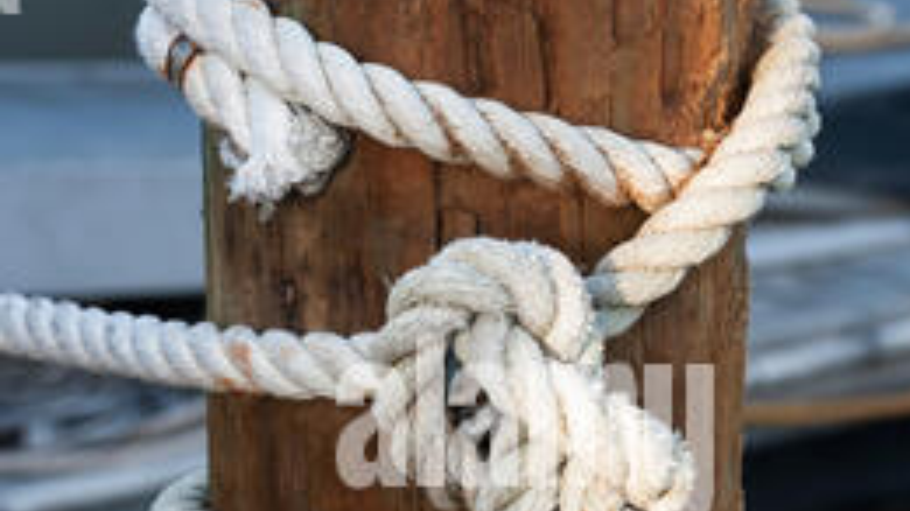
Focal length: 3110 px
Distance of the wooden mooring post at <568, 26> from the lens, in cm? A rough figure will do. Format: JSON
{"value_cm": 135}
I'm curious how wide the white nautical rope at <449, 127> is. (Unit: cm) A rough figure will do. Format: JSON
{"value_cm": 3}
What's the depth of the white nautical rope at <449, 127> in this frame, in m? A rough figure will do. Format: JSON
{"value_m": 1.35}
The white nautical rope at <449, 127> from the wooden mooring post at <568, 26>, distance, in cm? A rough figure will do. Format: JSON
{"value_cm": 7}
